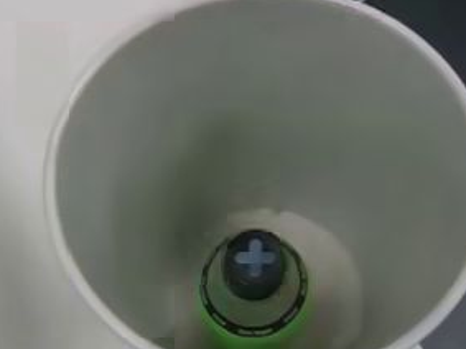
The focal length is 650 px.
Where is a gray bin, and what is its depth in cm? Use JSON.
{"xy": [121, 132], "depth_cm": 36.5}
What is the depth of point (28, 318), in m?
0.511
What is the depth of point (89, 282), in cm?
28.7
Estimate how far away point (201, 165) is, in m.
0.460
